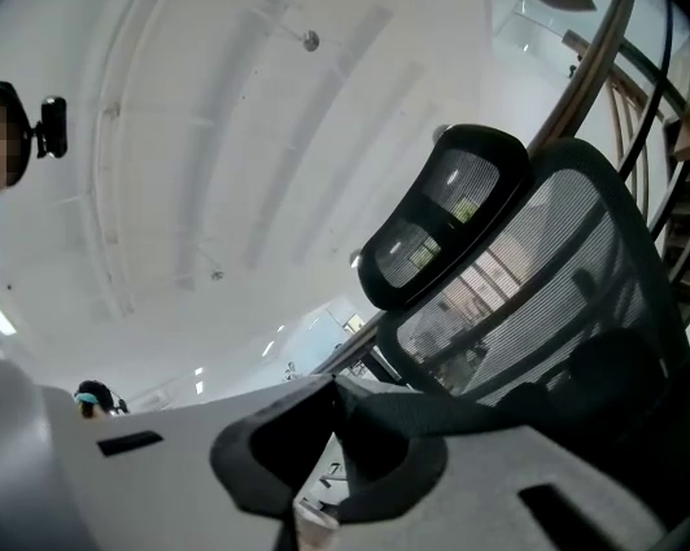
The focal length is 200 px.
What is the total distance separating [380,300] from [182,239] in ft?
10.02

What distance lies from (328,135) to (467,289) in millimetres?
3512

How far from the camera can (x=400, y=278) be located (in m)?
0.36

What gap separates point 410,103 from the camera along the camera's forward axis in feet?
9.99

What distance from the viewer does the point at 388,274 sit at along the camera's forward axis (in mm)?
376

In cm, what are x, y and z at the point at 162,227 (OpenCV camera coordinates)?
(-234.6, -63.7, 190.8)

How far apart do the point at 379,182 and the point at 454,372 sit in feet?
15.16

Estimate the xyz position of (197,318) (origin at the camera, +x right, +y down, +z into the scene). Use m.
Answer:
(-2.955, 0.859, 3.283)

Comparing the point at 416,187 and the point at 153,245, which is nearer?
the point at 416,187

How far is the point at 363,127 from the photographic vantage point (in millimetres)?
3078

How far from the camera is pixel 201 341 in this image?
368.8cm

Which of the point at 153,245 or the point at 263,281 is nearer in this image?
the point at 153,245

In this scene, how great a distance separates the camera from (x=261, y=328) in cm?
509.7

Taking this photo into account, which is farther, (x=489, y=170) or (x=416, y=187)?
(x=416, y=187)

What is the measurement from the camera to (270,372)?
5930 millimetres

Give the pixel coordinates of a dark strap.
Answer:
(475,412)

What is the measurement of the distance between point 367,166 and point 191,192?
10.720 ft

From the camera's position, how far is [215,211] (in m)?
2.42
